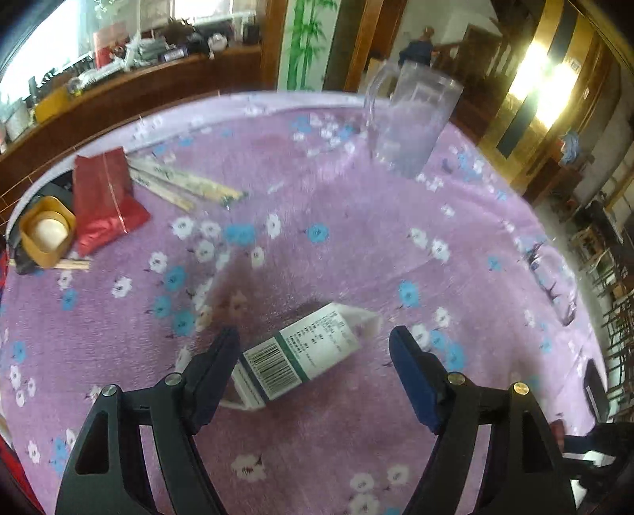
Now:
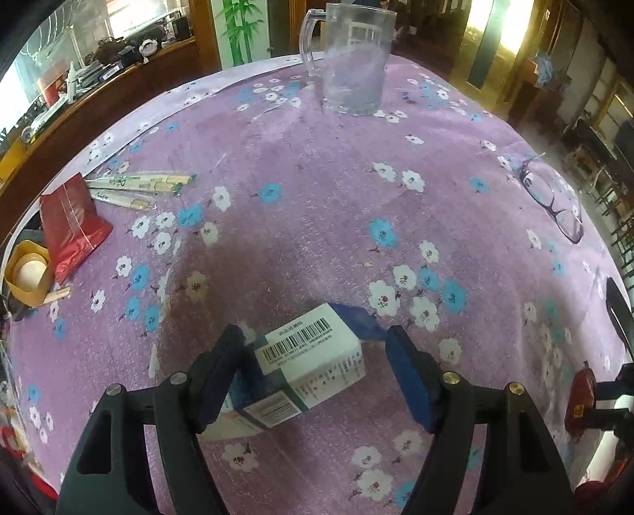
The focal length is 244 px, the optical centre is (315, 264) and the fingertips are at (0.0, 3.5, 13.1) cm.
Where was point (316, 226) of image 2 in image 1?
[354, 276]
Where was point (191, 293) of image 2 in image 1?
[232, 311]
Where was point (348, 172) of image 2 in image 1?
[388, 231]
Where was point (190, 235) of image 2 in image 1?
[240, 253]
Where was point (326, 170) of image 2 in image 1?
[369, 224]
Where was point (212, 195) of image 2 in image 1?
[266, 220]
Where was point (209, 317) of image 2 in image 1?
[244, 337]
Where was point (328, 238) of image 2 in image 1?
[363, 289]
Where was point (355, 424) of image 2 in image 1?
[358, 452]
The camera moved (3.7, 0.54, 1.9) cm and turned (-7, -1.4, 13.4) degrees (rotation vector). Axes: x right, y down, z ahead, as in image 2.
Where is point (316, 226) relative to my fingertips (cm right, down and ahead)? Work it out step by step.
In image 1: (354, 276)
Lens distortion: small
Corrected for the turn = (354, 276) rotated by (7, 1.4, -13.4) degrees = (358, 236)
Parallax in x = 358 - 316 = 42 px
Pixels from centre = 358 - 315 = 43 px
Depth = (focal length · move right - pixels from centre · move ahead) / parallax = (244 · 3.7 - 43 · 1.9) / 42 = (902.8 - 81.7) / 42 = 821.1 / 42 = 19.6 cm
Right of the camera = (x - centre x) · depth / focal length = (316 - 315) · 19.6 / 244 = 0.1 cm
Down from the camera = (y - centre y) · depth / focal length = (226 - 264) · 19.6 / 244 = -3.1 cm
From the fingertips = (right, down, depth) - fingertips = (0.1, -3.1, 19.6) - (0.0, 3.5, 13.1) = (0.1, -6.6, 6.5) cm
Between the fingers? no
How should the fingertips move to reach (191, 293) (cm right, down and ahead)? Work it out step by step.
In image 1: (232, 311)
Lens distortion: too large to triangulate
Estimated depth ≈ 15.5 cm
Right of the camera ≈ -8.7 cm
Down from the camera ≈ 2.0 cm
From the fingertips = (right, down, depth) - fingertips = (-8.7, 2.0, 15.5) - (0.0, 3.5, 13.1) = (-8.7, -1.5, 2.4) cm
Between the fingers? no
